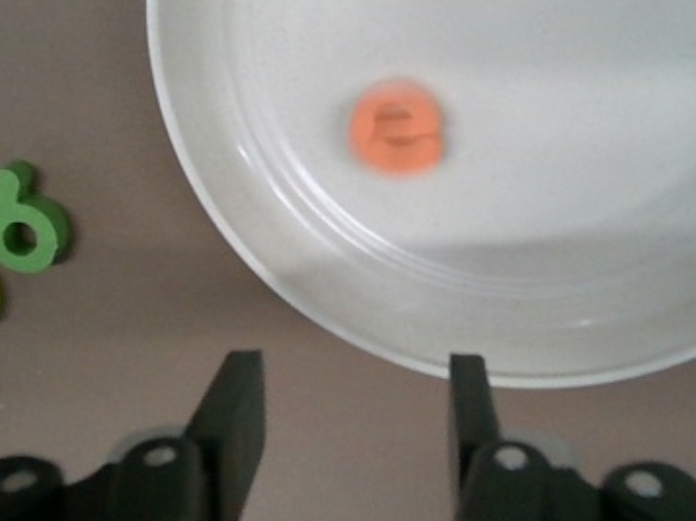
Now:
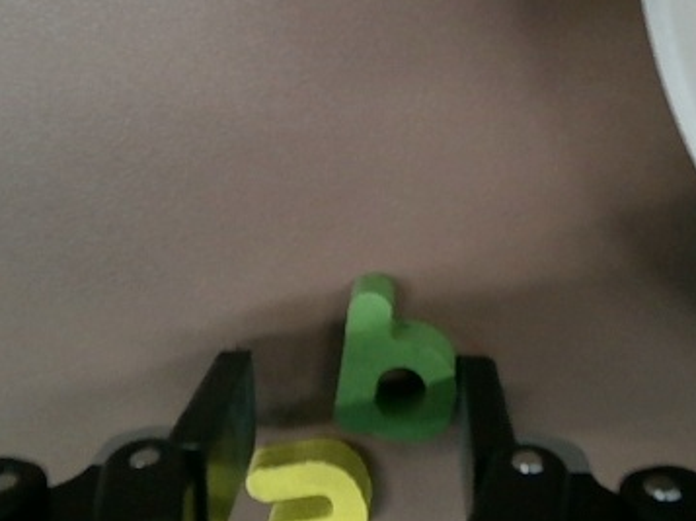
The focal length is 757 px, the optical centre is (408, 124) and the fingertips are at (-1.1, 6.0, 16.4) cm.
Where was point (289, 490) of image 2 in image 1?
out of view
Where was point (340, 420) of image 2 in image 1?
out of view
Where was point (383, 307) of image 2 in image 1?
[14, 181]
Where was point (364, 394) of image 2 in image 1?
out of view
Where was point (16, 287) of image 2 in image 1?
out of view
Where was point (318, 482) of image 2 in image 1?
out of view
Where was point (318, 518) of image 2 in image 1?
out of view
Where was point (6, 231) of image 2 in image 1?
out of view
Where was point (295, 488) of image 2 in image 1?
out of view
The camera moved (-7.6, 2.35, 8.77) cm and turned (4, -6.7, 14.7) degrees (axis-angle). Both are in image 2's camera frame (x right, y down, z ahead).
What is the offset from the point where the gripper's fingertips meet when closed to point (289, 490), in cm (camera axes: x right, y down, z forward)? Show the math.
In image 1: out of view, so can't triangulate
Depth by eye ≈ 15.8 cm
Right of the camera = (x - centre x) × depth / focal length = (289 - 408) × 15.8 / 757 = -2.5 cm
Down from the camera = (y - centre y) × depth / focal length = (490 - 124) × 15.8 / 757 = 7.6 cm
Offset = (right, down, depth) - fingertips = (-2.5, 7.6, 15.8) - (-1.1, 6.0, 16.4) = (-1.4, 1.6, -0.6) cm
Between the fingers? maybe
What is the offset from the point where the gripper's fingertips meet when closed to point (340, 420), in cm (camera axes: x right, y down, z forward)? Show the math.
In image 1: out of view, so can't triangulate
Depth by eye ≈ 15.2 cm
Right of the camera = (x - centre x) × depth / focal length = (340 - 408) × 15.2 / 757 = -1.4 cm
Down from the camera = (y - centre y) × depth / focal length = (420 - 124) × 15.2 / 757 = 5.9 cm
Offset = (right, down, depth) - fingertips = (-1.4, 5.9, 15.2) - (-1.1, 6.0, 16.4) = (-0.3, -0.1, -1.2) cm
Between the fingers? yes
